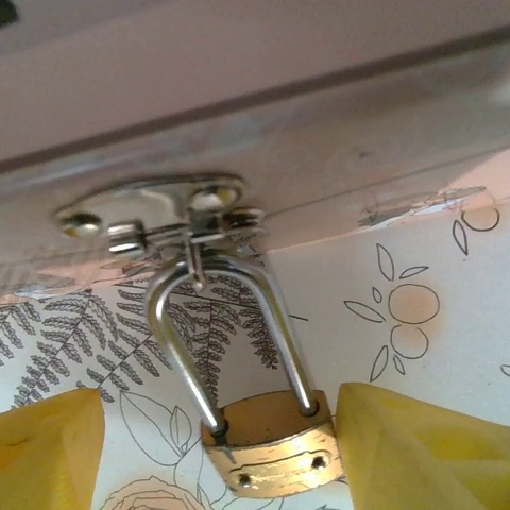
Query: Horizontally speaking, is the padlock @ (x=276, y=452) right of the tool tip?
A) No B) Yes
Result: B
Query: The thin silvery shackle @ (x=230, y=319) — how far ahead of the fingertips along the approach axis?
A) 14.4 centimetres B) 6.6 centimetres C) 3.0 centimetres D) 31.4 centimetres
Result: C
